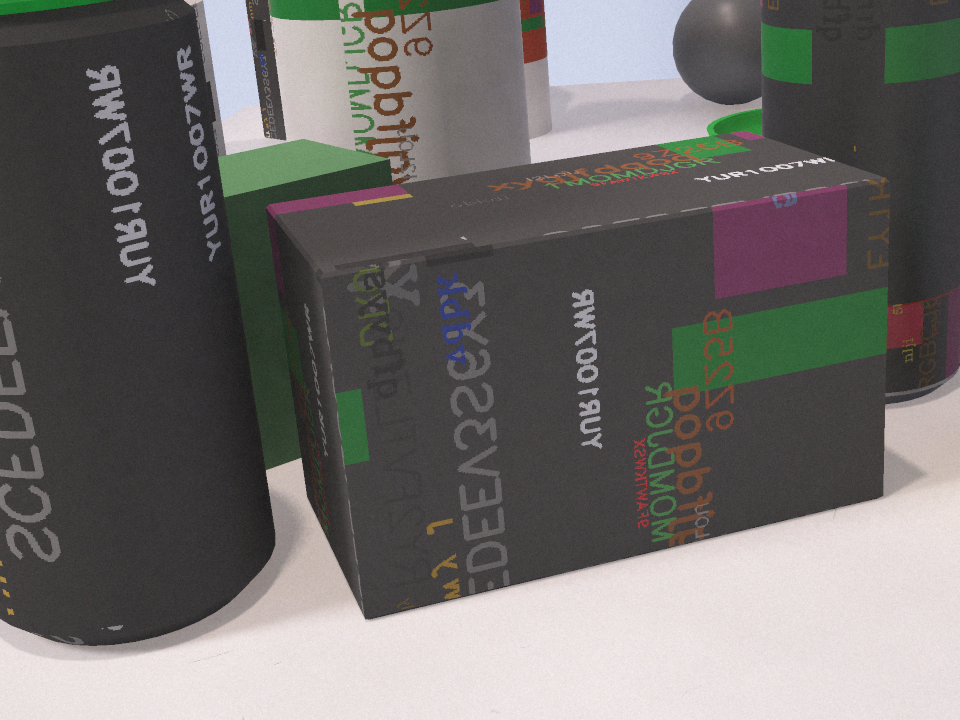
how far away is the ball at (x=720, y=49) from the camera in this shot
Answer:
0.735m
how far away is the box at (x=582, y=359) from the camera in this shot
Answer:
0.283m
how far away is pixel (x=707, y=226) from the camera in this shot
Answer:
0.282m
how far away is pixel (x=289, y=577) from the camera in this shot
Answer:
0.307m
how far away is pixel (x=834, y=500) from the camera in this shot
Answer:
0.314m
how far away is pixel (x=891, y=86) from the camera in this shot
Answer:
0.335m
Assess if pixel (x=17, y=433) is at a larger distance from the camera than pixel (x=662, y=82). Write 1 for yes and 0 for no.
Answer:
0
